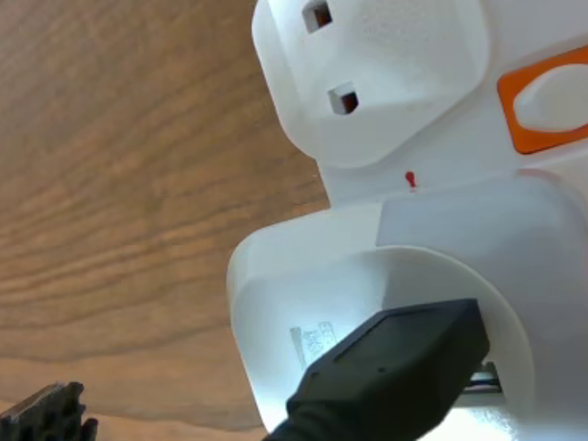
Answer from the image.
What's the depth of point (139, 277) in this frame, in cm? 19.6 centimetres
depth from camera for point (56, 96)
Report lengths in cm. 19.8 centimetres
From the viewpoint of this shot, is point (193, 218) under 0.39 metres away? yep
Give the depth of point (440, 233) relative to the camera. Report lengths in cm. 7.5 centimetres
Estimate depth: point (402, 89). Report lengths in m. 0.100 metres
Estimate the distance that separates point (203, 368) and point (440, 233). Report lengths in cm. 13.7 centimetres
